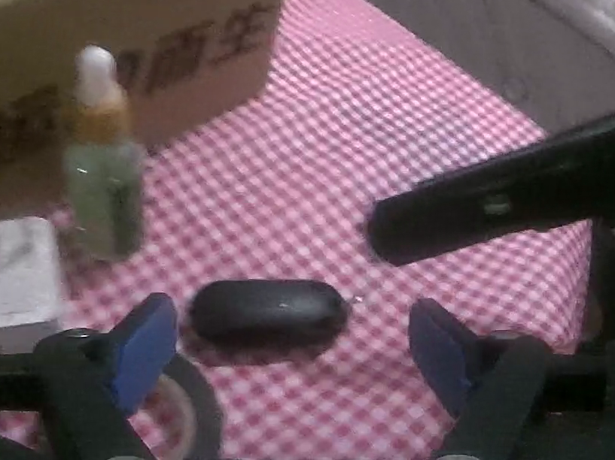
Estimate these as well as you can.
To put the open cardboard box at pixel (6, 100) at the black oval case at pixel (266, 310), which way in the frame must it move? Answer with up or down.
down
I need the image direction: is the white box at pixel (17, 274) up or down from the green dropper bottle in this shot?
down
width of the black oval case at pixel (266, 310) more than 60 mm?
no
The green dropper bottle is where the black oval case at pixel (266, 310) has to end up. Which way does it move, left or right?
left
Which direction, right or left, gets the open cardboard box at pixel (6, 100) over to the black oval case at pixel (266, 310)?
right
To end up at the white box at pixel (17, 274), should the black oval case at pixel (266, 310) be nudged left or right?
left
